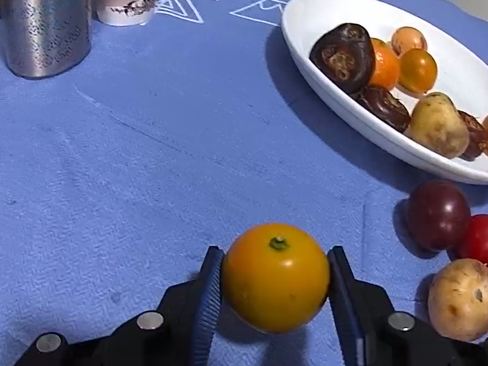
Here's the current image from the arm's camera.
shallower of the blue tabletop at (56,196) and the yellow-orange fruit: the yellow-orange fruit
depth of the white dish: 0.325 metres
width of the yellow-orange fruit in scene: 0.035 metres
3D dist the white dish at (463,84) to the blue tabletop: 0.377 metres
